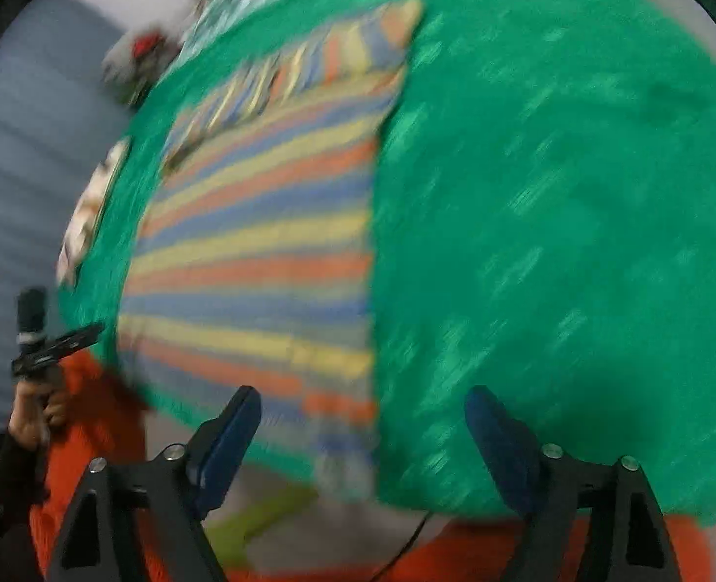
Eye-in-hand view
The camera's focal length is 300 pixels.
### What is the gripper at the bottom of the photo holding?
Nothing, its jaws are empty

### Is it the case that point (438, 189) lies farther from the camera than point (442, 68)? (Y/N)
N.

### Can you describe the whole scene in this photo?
A cloth with blue, yellow and orange stripes lies spread out on a large green sheet, with orange-red fabric below it. Two dark gripper fingers reach in from the bottom edge, and at the left a hand holds another dark device. The picture is blurry, and a patterned item and a grey ribbed surface can be seen towards the upper left.

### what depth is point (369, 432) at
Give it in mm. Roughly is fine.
148 mm.

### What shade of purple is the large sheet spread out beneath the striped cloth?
Green

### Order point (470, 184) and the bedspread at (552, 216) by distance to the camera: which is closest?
The bedspread at (552, 216).

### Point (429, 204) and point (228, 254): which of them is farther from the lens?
Point (228, 254).

